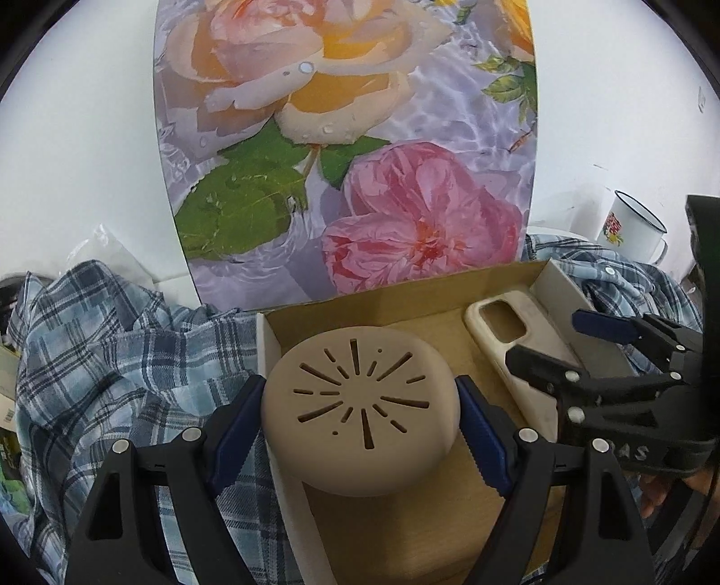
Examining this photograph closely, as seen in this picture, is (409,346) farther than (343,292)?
No

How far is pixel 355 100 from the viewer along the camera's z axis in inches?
5.68

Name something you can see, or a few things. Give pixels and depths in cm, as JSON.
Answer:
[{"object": "cardboard box", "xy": [405, 293], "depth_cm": 17.9}]

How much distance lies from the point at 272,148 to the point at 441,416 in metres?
0.177

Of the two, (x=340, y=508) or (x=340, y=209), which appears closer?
(x=340, y=508)

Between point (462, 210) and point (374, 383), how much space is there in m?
0.160

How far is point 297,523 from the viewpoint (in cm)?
8.9

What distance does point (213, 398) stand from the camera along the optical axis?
147 millimetres

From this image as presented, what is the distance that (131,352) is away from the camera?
0.138 meters

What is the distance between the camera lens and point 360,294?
6.62 inches

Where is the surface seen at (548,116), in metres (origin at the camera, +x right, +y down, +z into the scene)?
(0.221, -0.221, 0.212)

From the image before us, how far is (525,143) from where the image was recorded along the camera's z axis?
0.173 m

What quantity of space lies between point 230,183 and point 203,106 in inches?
2.41

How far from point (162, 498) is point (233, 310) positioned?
6.11 inches

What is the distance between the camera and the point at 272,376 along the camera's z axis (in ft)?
0.352

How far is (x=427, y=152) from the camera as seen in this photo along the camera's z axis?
17.1cm

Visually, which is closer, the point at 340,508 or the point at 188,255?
the point at 340,508

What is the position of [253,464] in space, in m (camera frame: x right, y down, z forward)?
(-0.064, 0.096, 0.138)
